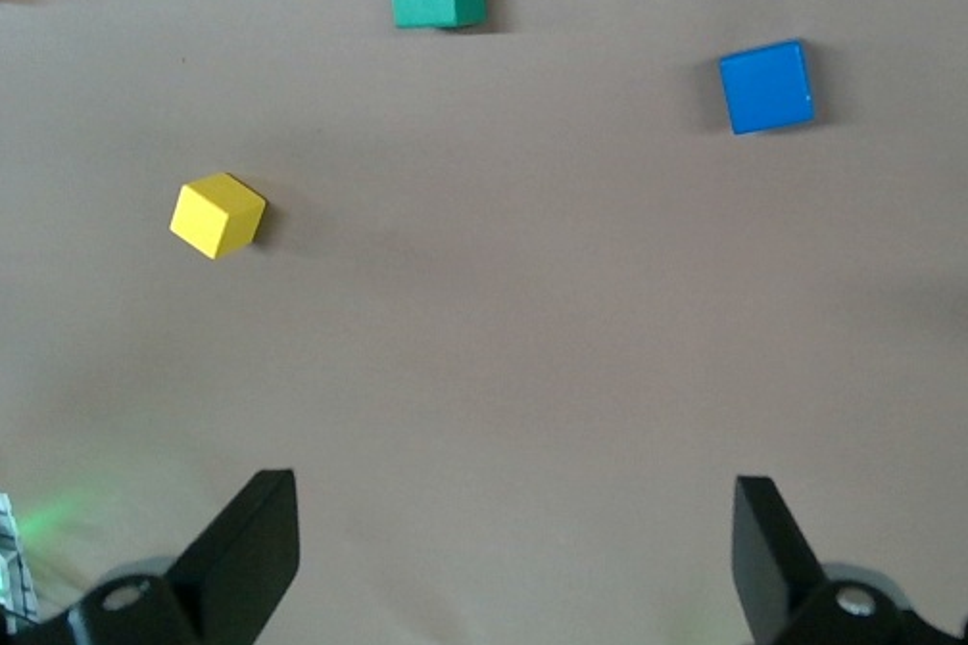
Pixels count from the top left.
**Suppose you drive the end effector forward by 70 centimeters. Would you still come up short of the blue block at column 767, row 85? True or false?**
False

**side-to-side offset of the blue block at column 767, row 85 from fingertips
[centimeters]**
Right: 13.4 centimeters

